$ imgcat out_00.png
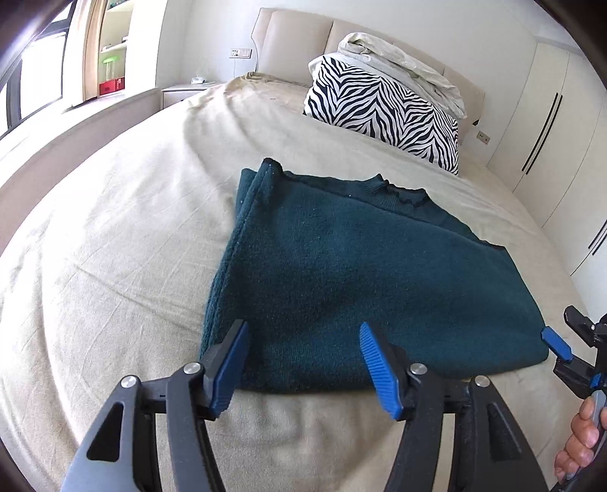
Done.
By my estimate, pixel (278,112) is 0.55 m from the camera.
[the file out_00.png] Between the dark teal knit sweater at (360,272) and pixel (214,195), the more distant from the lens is pixel (214,195).
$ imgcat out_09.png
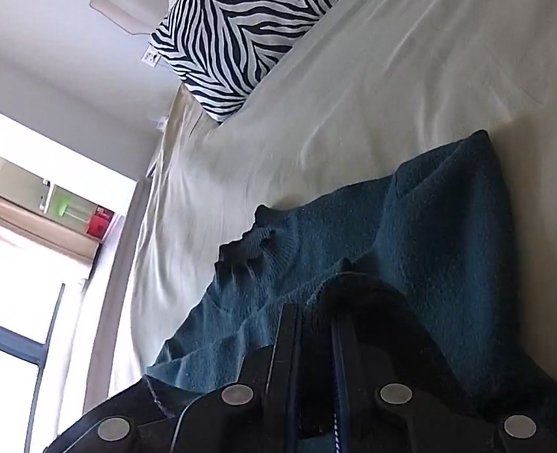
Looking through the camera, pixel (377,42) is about 0.41 m away.
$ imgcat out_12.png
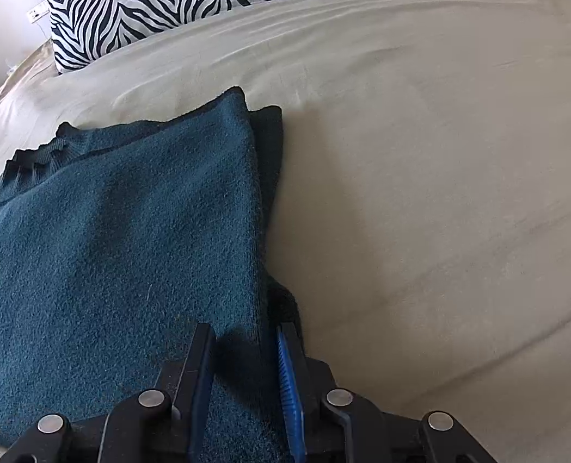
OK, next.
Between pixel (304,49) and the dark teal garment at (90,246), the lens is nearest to the dark teal garment at (90,246).
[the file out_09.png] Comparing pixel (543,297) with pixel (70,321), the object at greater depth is pixel (70,321).
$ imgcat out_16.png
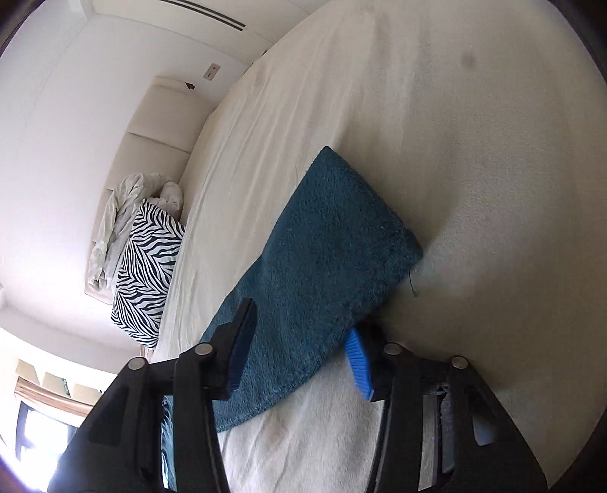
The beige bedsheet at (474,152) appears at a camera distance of 0.08 m.
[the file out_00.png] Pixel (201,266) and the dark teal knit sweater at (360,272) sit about 0.14 m from each other.
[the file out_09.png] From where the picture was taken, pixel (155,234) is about 0.87 m away.
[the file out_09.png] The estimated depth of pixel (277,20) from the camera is 0.66 m.
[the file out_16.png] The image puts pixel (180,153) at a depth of 1.57 m.
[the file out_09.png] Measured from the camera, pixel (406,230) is 0.24 m away.
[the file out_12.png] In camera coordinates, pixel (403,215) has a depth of 0.17 m.
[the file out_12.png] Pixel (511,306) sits 0.13 m from the camera.
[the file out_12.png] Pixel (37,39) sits 1.33 m from the camera.
